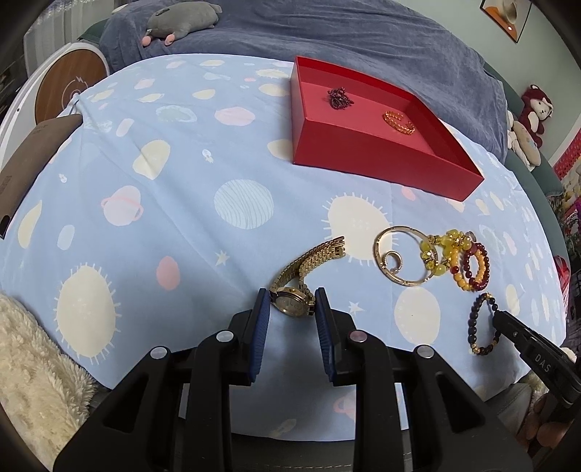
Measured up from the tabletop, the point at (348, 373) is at 58 millimetres.
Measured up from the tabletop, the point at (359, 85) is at 26 millimetres.
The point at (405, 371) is 63 millimetres above the tabletop.
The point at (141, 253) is 0 millimetres above the tabletop.
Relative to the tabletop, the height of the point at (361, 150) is 31 millimetres.
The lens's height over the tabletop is 132 millimetres.
